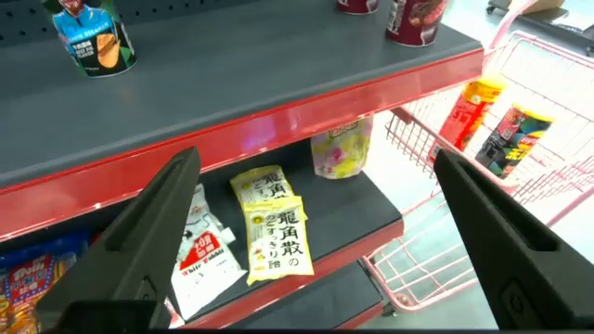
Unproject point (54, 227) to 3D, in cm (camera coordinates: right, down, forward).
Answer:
(-50.1, 11.0, 62.6)

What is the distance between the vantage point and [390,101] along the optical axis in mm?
363

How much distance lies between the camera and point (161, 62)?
0.38m

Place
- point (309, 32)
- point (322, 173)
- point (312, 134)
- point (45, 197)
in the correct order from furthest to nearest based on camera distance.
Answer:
point (322, 173) > point (309, 32) > point (312, 134) > point (45, 197)

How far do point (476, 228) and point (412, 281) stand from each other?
115.2 cm

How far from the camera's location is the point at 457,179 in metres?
0.11

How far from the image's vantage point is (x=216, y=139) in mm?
293

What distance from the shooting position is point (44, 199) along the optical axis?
25.3 cm

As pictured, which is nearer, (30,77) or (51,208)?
(51,208)

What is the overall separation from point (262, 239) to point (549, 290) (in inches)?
23.41

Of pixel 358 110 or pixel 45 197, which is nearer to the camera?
pixel 45 197

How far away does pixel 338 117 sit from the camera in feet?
1.11

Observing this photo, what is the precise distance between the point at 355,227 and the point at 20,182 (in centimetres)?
58.3

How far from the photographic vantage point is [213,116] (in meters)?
0.29

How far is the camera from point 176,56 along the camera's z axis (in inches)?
15.27

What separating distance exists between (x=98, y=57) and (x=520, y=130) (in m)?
0.62

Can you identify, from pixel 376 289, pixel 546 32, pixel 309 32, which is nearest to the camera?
pixel 309 32

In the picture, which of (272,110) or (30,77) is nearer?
(272,110)

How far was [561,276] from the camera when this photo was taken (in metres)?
0.07

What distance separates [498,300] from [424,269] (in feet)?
3.94

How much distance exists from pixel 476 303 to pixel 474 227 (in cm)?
124.1

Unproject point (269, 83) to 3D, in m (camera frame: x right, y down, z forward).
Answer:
(-0.029, -0.098, 0.329)

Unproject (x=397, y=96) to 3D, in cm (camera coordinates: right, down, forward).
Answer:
(12.2, -9.4, 36.5)
